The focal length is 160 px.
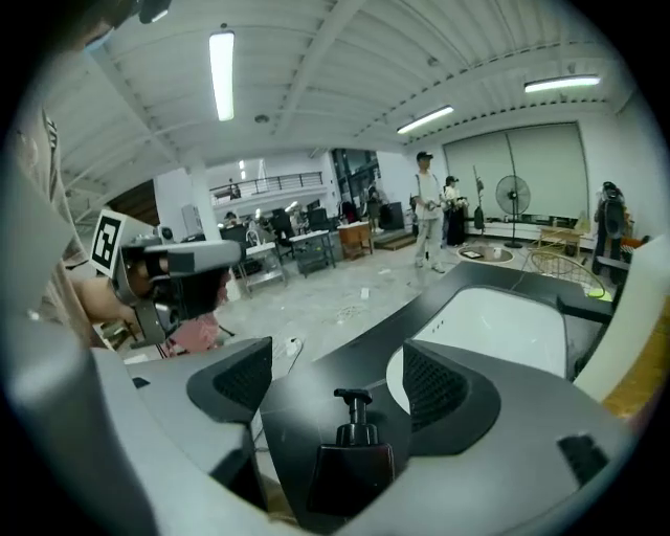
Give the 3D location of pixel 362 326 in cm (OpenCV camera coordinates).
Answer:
(26.8, 58.4, 143.9)

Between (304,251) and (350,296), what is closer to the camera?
(350,296)

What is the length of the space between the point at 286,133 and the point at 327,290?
3076mm

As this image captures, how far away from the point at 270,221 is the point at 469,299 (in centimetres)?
365.2

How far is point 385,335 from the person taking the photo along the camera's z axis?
1.047 ft

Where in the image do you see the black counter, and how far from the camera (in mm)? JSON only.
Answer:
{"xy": [314, 386], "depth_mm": 236}

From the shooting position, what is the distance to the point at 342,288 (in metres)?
2.267

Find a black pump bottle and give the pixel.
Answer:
(354, 461)

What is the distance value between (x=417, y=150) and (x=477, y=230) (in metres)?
2.846

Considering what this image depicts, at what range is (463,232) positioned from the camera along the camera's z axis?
2823mm

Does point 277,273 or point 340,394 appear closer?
point 340,394

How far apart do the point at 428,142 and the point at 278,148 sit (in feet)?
12.864

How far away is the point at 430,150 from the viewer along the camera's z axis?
339.4 cm

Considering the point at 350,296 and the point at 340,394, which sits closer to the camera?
the point at 340,394

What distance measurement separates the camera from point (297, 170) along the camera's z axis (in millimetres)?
4384

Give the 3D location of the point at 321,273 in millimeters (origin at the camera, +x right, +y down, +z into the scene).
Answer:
(-244, 169, 3015)

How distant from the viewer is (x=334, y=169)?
4591mm

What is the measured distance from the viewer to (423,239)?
83.88 inches

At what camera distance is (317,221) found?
353.4cm
